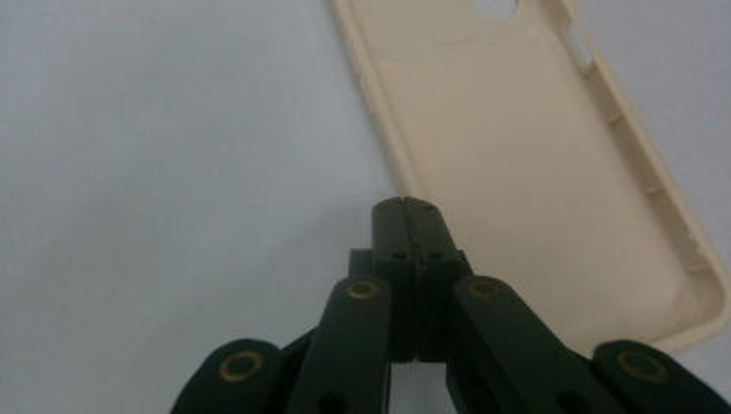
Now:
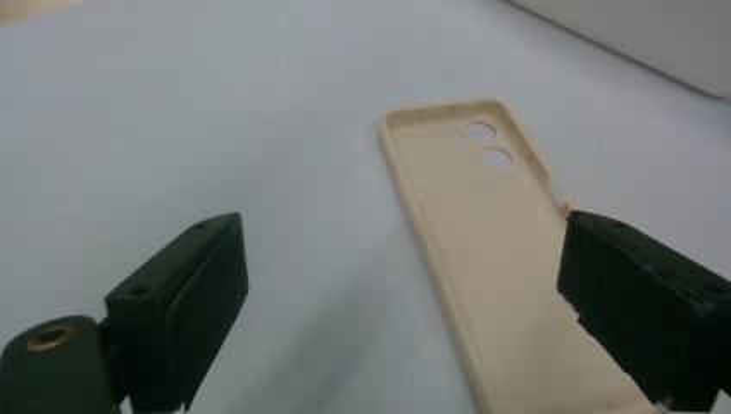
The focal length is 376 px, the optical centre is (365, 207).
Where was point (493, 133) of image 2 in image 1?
out of view
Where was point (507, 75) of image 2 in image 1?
out of view
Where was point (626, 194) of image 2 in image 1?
[676, 41]
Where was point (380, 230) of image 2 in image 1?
[325, 122]
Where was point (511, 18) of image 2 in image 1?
out of view
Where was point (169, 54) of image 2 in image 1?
out of view
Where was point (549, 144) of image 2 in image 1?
out of view
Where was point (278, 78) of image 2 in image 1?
out of view
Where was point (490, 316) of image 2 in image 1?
[485, 235]
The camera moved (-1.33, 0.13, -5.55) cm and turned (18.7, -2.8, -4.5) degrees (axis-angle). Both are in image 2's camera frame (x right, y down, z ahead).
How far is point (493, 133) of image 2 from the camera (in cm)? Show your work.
In image 1: out of view, so can't triangulate
Depth ≈ 22.4 cm
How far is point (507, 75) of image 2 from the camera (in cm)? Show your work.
In image 1: out of view, so can't triangulate
Depth ≈ 25.7 cm
